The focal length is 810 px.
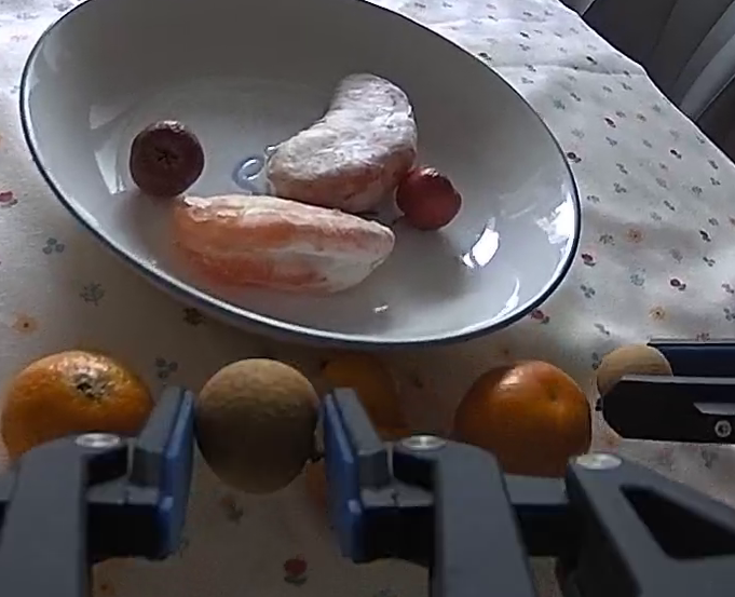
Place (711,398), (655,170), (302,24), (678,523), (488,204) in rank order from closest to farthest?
1. (678,523)
2. (711,398)
3. (488,204)
4. (302,24)
5. (655,170)

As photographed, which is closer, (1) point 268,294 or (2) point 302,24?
(1) point 268,294

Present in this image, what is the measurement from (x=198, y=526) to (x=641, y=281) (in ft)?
0.74

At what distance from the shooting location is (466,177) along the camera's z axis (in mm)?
327

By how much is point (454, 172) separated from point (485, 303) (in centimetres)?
8.5

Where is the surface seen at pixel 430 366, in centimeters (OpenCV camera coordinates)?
(2.1, 2.3, 26.9)

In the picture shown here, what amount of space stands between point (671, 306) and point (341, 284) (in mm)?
160

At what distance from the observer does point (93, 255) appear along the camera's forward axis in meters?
0.26

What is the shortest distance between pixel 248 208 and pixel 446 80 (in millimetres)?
133

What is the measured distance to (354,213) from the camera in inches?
11.90

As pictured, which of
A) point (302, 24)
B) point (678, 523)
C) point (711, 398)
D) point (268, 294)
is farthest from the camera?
point (302, 24)

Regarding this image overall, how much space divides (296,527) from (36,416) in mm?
78

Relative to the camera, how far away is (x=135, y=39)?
0.982 feet

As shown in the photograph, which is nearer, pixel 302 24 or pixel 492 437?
pixel 492 437

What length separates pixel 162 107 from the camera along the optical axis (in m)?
0.30

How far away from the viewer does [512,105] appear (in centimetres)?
33.4

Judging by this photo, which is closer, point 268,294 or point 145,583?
point 145,583

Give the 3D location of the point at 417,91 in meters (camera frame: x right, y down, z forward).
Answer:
(0.023, -0.091, 0.347)

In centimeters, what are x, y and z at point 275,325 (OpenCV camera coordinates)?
(-2.4, 0.7, 21.1)

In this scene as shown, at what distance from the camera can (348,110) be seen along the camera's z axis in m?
0.32

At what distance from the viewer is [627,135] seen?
16.89 inches

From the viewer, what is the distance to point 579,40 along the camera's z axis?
0.51 metres

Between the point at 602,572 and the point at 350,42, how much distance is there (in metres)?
0.30
